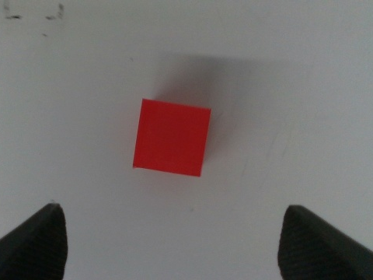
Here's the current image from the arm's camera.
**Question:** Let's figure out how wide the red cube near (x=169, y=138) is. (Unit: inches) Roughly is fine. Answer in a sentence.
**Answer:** A gripper closing on the red cube near (x=169, y=138) needs an opening of about 2 inches.

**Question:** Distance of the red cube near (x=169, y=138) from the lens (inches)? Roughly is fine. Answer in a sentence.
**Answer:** The distance from the camera to the red cube near (x=169, y=138) is 10 inches.

